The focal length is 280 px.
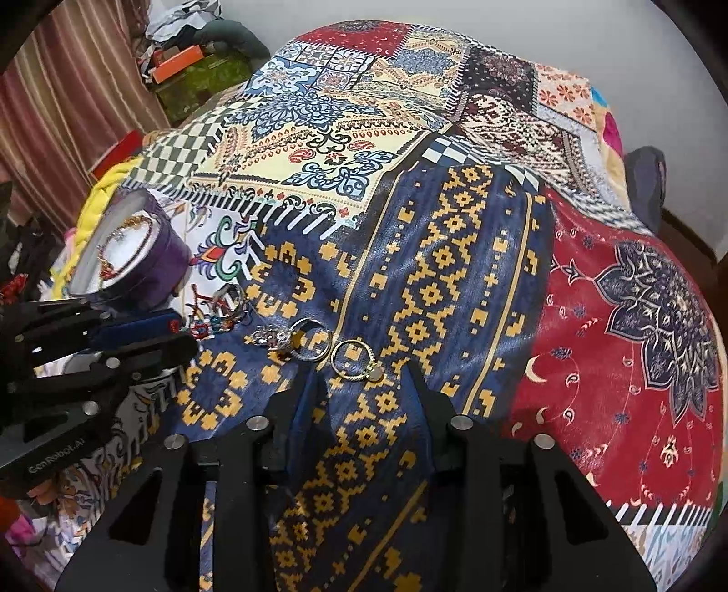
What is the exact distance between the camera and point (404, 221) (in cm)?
13.1

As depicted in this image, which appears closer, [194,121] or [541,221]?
[541,221]

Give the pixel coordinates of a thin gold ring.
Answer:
[353, 360]

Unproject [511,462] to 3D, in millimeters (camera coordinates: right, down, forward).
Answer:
(44, 46, 61)

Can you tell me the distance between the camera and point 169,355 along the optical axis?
11.6cm

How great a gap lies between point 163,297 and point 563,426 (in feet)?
0.699

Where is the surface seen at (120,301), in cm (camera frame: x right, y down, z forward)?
(-14.0, 0.0, 12.5)

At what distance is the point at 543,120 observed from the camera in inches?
12.31

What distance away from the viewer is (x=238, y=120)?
7.76 inches

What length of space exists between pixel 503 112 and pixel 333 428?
46.9cm

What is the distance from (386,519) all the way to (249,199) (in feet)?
0.586

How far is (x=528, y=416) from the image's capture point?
0.082 m

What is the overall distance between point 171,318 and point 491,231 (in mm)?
176

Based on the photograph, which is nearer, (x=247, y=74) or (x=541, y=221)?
(x=541, y=221)

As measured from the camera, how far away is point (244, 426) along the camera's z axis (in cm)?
7.5

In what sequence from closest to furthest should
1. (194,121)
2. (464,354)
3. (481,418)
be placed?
(481,418), (464,354), (194,121)

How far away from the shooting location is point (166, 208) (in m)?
0.193

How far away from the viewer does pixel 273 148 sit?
169 millimetres
